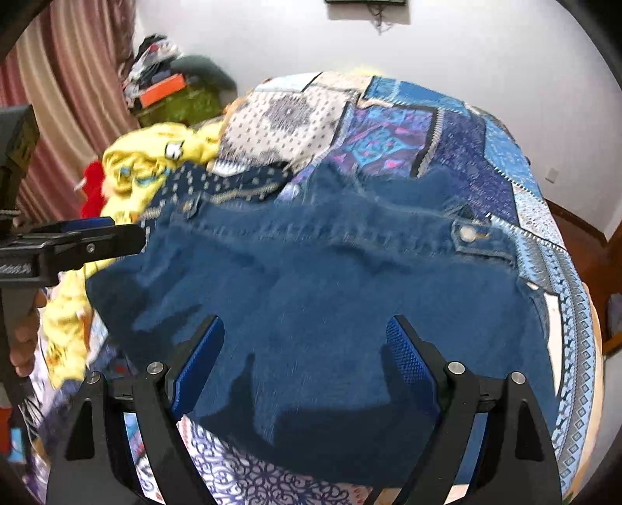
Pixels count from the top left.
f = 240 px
Is the spot at pixel (317, 246) more remote from the camera than the spot at pixel (226, 60)? True or false? False
Is it the spot at pixel (382, 224) or the plain white wall at (447, 78) that's farther from the camera? plain white wall at (447, 78)
Locate a patchwork-covered bed and estimate the distance from the camera (centimetres). (389, 128), 37.2cm
